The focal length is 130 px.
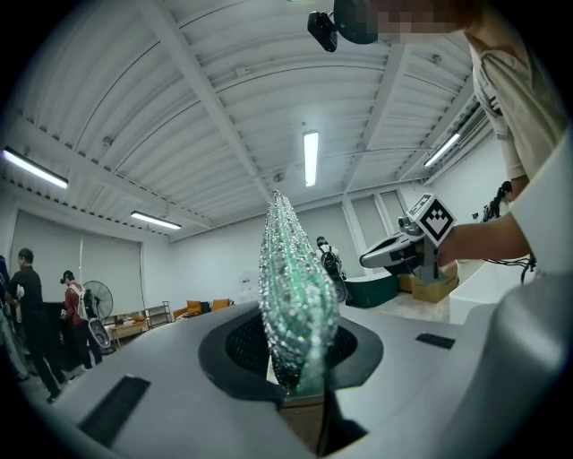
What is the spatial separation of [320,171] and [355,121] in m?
1.192

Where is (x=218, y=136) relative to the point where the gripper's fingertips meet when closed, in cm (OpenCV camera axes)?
(-84.2, -122.3, 125.6)

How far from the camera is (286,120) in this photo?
4.548ft

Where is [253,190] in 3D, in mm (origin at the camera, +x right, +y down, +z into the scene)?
(-694, -867, 2761)

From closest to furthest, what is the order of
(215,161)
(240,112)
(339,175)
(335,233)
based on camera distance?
(240,112) → (215,161) → (339,175) → (335,233)

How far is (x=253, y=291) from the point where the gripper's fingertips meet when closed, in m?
3.360

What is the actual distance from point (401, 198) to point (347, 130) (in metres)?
2.985

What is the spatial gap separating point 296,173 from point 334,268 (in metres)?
1.934

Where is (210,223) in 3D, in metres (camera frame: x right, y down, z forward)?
(-2.120, -0.212, 3.496)

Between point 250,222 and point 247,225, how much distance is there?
0.105 meters

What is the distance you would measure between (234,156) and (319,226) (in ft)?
8.552

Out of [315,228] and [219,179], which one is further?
[315,228]

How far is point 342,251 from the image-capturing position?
3304mm

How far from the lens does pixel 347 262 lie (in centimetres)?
322.2

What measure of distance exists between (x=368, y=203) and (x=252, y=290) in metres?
3.850

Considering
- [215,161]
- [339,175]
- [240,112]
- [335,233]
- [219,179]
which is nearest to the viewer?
[240,112]

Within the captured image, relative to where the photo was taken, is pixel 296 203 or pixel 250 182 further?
pixel 296 203

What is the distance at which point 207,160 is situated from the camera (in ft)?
5.501

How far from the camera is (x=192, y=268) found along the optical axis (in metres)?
3.473

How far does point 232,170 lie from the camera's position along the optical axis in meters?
2.029

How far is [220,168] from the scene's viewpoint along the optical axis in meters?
1.916

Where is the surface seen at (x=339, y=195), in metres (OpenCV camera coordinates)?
(1.453, -0.965, 3.479)

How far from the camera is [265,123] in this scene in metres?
1.370

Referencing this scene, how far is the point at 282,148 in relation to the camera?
72.17 inches

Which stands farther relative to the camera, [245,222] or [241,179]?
[245,222]

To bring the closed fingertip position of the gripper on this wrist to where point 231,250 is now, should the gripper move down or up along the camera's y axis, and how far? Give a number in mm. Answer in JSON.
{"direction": "down", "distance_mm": 474}

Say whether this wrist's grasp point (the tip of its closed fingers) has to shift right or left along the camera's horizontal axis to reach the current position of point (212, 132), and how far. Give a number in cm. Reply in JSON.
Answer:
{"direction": "left", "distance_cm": 88.7}
